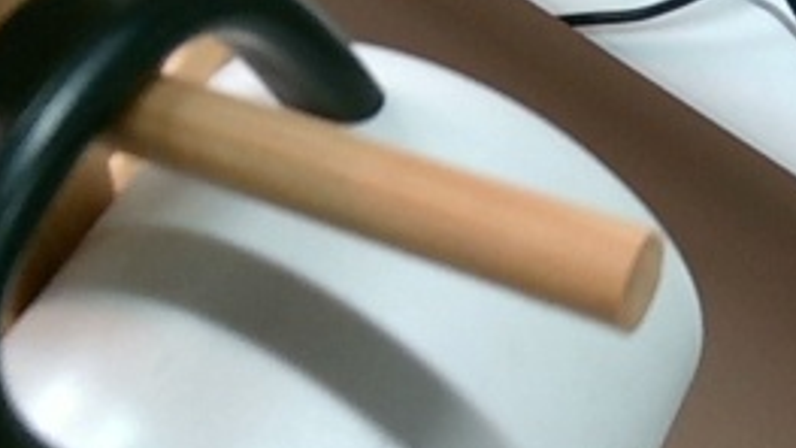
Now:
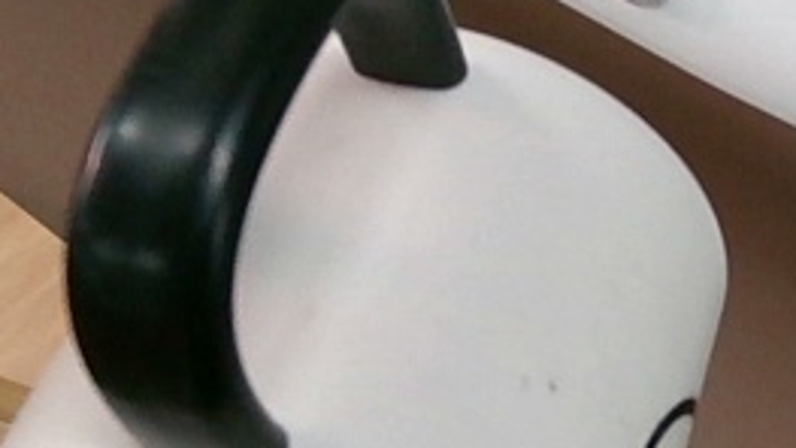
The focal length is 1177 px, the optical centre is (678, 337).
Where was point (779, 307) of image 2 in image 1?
out of view
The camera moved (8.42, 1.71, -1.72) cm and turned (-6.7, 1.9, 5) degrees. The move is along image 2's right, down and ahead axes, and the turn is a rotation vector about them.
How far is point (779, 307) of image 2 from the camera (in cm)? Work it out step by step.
Same point in image 1: out of view, so can't triangulate
Depth ≈ 51.7 cm
